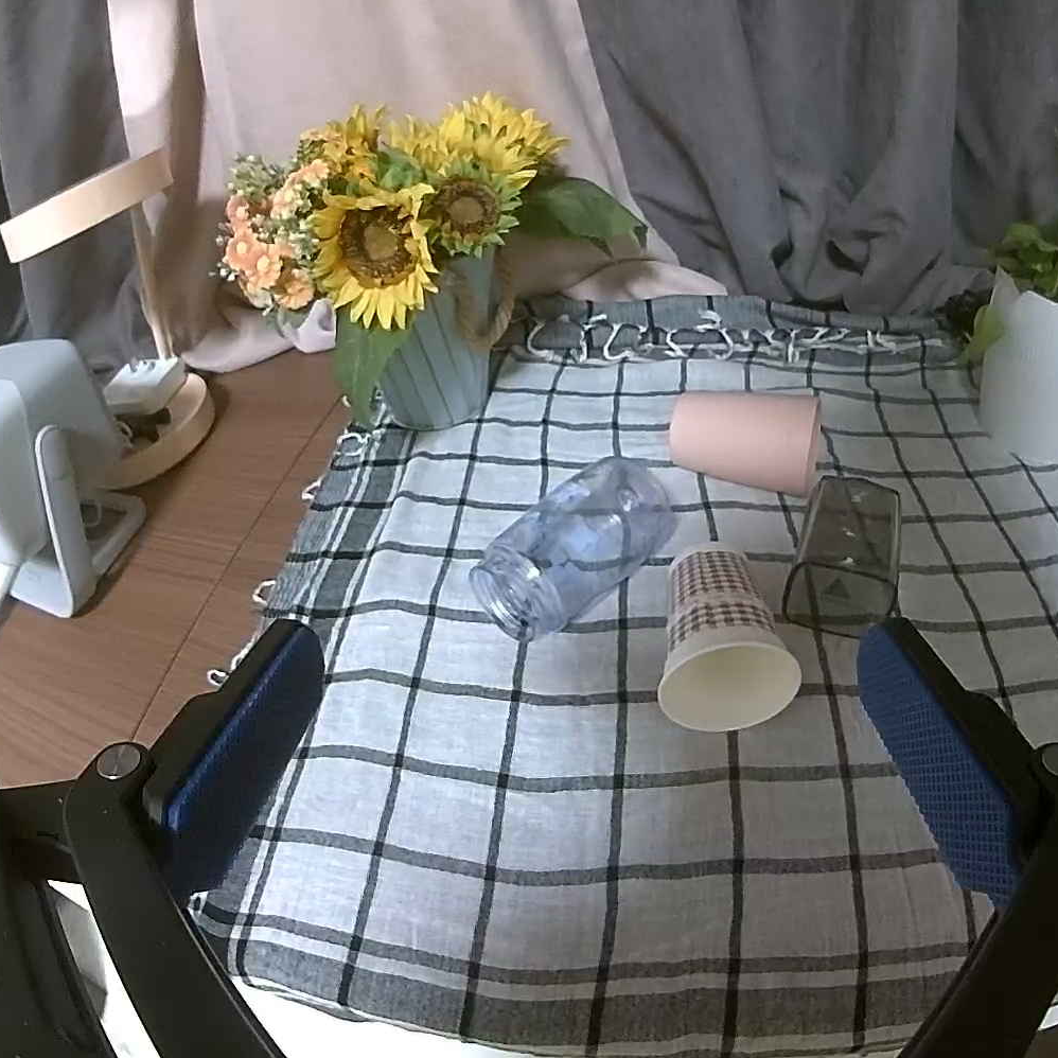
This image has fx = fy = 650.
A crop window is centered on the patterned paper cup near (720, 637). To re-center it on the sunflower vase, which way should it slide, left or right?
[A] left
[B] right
[A] left

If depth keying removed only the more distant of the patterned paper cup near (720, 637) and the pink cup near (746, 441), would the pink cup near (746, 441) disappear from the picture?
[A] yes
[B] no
[A] yes

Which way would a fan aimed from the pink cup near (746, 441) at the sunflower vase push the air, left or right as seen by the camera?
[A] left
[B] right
[A] left

